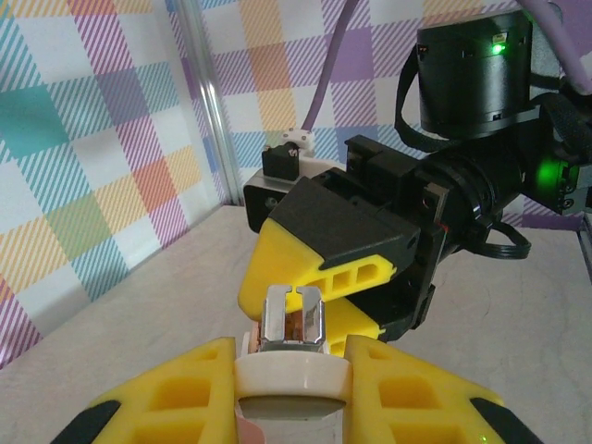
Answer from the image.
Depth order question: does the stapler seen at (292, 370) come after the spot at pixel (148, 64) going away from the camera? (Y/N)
N
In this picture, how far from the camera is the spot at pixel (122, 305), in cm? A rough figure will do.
59 centimetres
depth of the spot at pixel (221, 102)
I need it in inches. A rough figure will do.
33 inches
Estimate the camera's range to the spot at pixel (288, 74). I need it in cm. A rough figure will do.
75 centimetres
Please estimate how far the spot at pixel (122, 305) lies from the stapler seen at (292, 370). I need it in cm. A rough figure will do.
60 centimetres
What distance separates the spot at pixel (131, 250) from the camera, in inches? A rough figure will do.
27 inches
